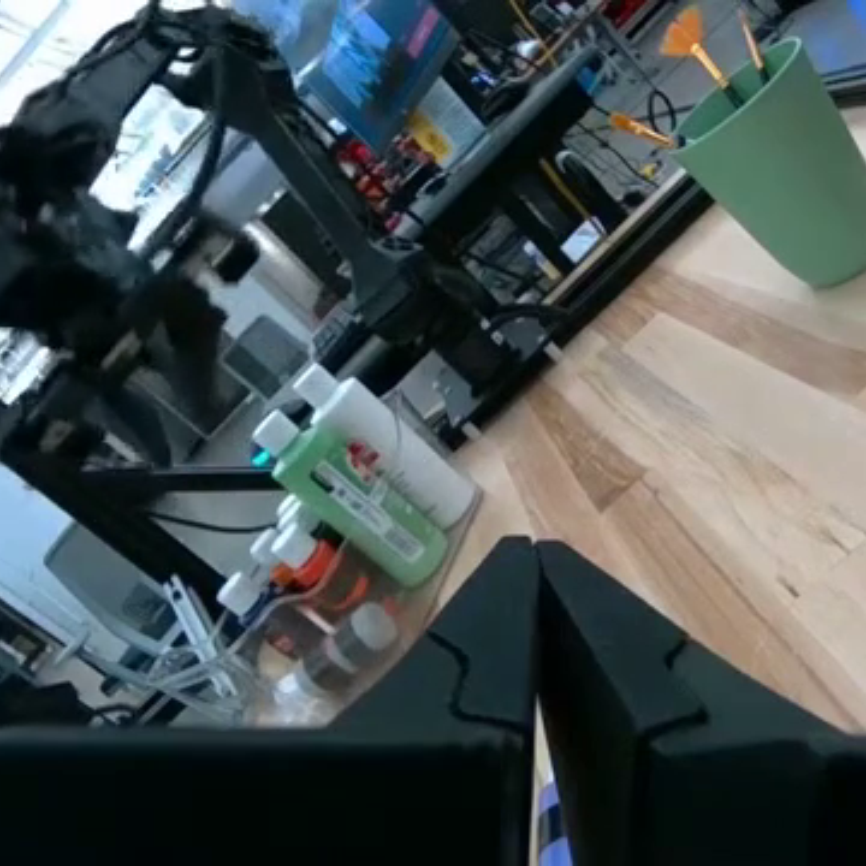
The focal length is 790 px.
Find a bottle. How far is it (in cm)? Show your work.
Location: (352, 412)
Endpoints: (299, 375), (469, 509)
Apparent size = √((469 − 299)² + (509 − 375)²) = 216 px
True size ≈ 17.2 cm
Depth = focal length × true size ÷ apparent size = 790 × 17.2 ÷ 216 = 62.9 cm
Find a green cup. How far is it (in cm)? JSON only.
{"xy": [768, 155], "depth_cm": 41.0}
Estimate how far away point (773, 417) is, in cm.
41.5
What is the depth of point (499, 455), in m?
0.663
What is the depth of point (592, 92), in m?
1.151
